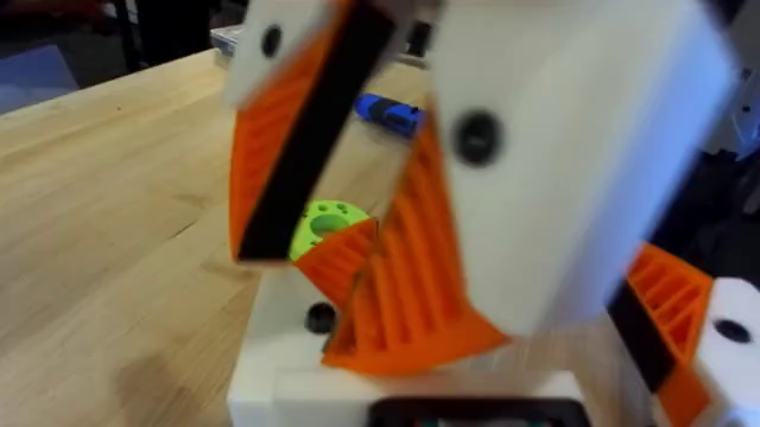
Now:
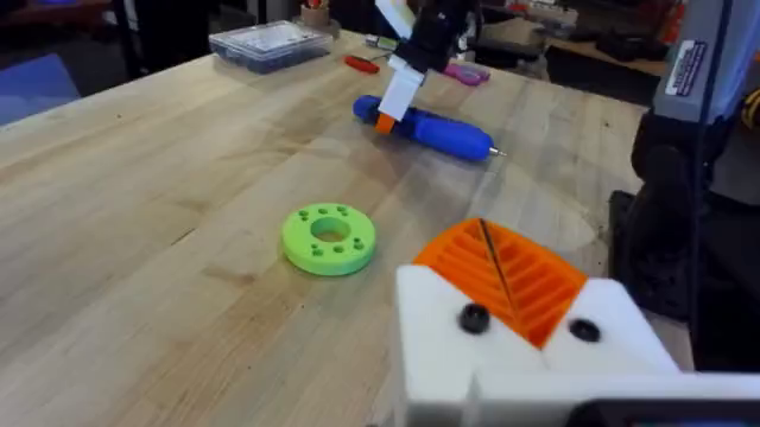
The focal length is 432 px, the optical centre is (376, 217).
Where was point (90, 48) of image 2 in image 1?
[89, 39]
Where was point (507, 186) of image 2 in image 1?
hidden
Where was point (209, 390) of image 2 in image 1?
[207, 384]
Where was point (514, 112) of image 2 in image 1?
hidden
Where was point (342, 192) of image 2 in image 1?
[344, 189]
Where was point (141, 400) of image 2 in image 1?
[139, 392]
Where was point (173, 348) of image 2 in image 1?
[171, 341]
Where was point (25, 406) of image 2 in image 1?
[21, 396]
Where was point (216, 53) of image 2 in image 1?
[217, 48]
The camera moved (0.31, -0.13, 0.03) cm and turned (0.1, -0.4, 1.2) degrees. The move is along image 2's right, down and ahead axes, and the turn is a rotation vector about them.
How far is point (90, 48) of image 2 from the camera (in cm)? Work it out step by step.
Same point in image 1: (89, 39)
Lens distortion: small
Without the rotation = (89, 39) rotated by (-0.1, 0.4, -1.2) degrees = (90, 47)
Shift in y = 47 - 48 = -1 px, too small to triangulate
Depth by eye ≈ 292.5 cm
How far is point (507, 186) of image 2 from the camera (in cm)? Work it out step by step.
Same point in image 1: hidden, so can't triangulate
Depth by eye ≈ 54.8 cm
